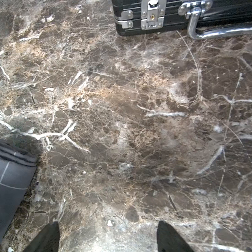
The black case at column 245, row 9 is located 265 mm from the end effector's fingertips.
